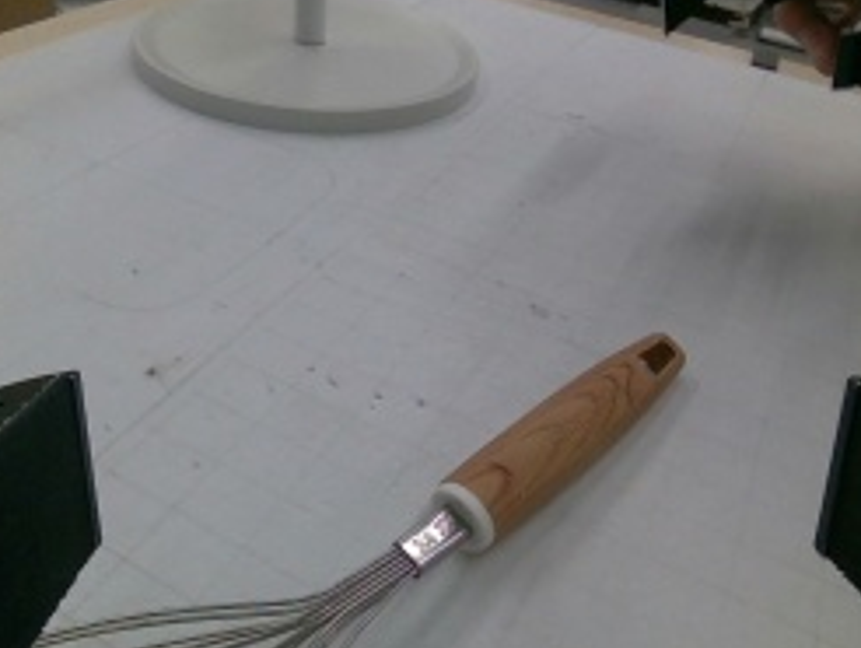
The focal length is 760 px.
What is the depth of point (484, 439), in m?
0.245
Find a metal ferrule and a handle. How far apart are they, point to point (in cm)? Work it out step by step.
Metal ferrule: pixel (439, 534), depth: about 19.7 cm
Handle: pixel (502, 485), depth: about 20.4 cm
Offset across the image: about 2.1 cm
Depth offset = 20.4 - 19.7 = 0.7 cm
Straight-line distance = sqrt(offset across the image^2 + depth offset^2) = sqrt(2.1^2 + 0.7^2) = 2.2 cm
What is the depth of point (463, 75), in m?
0.445
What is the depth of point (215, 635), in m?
0.186
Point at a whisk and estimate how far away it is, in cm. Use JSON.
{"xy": [274, 642], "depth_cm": 18.6}
